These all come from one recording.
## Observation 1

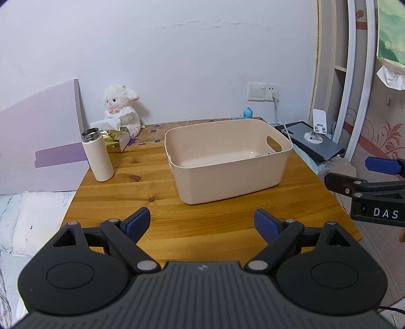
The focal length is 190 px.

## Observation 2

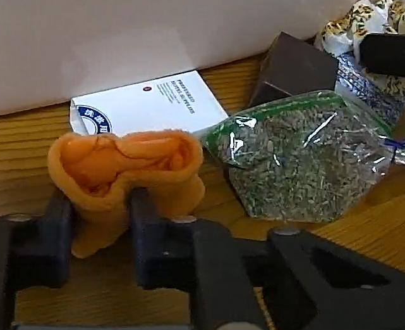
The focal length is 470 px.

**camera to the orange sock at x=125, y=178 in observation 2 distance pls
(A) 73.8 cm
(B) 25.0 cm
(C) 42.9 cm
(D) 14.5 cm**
D

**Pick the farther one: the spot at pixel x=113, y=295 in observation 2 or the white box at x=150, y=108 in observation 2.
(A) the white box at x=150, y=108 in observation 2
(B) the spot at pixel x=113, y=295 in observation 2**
A

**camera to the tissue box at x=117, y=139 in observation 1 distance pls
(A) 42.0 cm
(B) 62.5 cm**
B

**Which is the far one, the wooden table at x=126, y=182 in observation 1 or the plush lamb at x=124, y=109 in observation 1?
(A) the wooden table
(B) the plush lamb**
B

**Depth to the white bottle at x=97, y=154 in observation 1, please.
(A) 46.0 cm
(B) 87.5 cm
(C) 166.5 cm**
A

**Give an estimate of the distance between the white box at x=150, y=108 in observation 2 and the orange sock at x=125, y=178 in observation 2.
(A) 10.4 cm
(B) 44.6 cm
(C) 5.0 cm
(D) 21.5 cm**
C

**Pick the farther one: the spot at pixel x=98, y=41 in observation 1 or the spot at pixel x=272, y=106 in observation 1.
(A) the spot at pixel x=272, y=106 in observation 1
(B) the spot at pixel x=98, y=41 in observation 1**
A

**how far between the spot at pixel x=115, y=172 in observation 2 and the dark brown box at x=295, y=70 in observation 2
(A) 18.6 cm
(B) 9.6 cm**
B

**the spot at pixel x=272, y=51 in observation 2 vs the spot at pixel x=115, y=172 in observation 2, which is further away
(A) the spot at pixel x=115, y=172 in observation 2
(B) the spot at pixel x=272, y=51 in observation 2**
B

